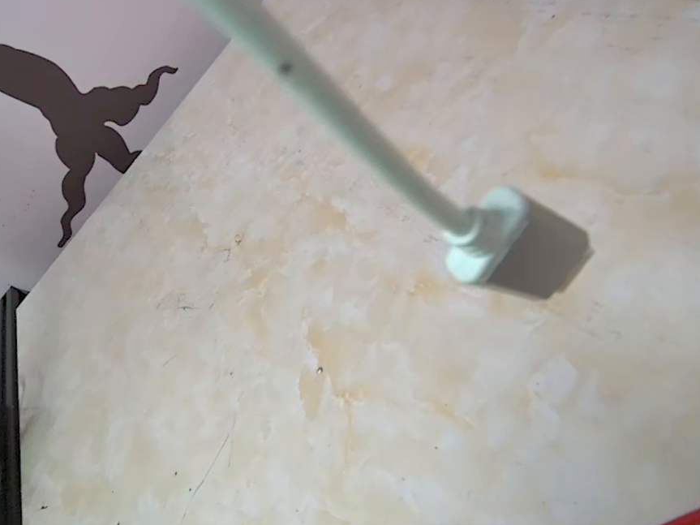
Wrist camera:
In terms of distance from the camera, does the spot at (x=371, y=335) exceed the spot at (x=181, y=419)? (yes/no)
no
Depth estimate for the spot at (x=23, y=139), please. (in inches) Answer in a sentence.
It's about 23.4 in away.
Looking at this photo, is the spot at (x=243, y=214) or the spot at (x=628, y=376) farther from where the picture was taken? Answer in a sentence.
It's the spot at (x=243, y=214).
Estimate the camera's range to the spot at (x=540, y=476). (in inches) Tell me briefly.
About 7.5 in.
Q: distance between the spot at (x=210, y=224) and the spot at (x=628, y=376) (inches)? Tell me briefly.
Close to 12.1 in.
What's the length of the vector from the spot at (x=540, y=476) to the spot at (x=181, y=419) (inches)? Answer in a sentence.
The distance is about 8.2 in.
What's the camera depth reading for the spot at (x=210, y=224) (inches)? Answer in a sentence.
Its depth is about 16.4 in.
